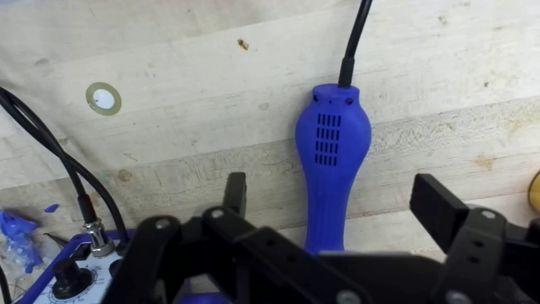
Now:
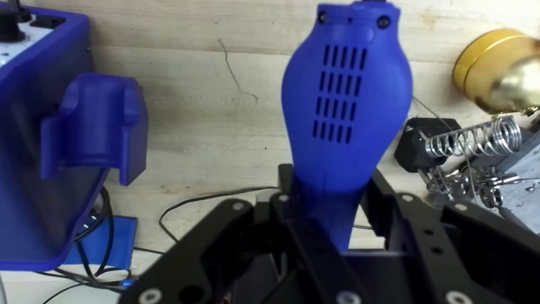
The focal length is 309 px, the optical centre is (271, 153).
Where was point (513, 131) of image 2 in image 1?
out of view
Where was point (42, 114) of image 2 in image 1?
out of view
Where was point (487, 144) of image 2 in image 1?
out of view
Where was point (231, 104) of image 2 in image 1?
hidden
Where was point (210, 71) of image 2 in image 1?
hidden
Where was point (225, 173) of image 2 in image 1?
out of view
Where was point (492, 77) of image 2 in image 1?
out of view
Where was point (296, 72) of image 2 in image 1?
moved
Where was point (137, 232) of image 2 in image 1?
out of view
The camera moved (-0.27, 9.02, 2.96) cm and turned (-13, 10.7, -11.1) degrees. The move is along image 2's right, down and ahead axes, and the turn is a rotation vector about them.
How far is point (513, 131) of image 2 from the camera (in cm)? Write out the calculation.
In image 1: out of view, so can't triangulate
Estimated depth ≈ 28.4 cm
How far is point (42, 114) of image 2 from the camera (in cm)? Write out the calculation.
In image 1: out of view, so can't triangulate
Estimated depth ≈ 19.8 cm
